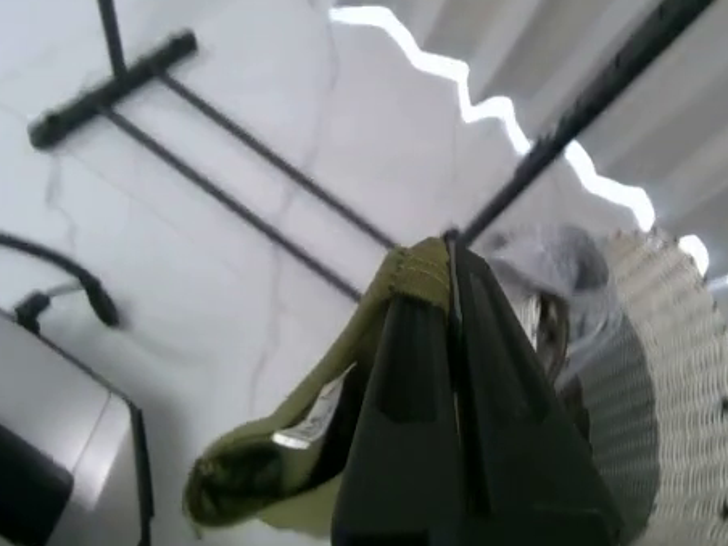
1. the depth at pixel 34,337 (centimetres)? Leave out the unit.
62.4
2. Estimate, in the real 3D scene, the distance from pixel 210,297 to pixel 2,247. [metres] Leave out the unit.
0.339
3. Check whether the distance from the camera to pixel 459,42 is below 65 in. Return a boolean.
true
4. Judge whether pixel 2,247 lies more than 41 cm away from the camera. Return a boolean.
true
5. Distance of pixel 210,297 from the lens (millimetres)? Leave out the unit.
957
